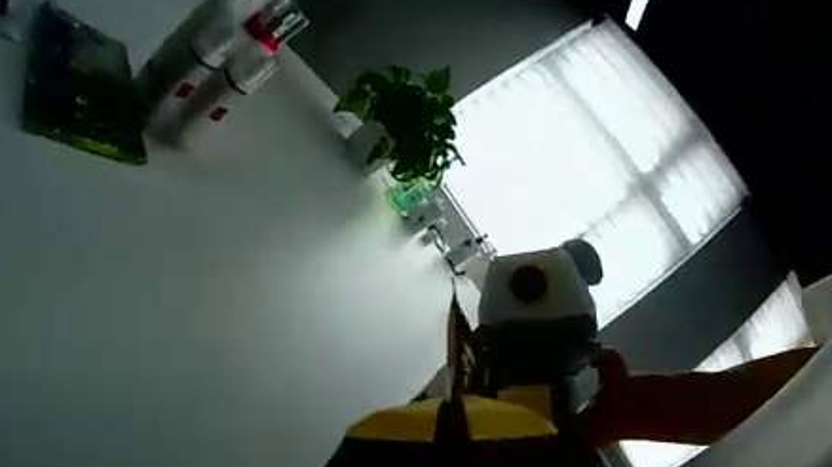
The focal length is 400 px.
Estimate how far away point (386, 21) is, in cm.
275.8
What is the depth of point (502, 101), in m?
2.65
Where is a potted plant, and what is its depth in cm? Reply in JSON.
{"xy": [405, 107], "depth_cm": 110.8}
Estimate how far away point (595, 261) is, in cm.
26.5
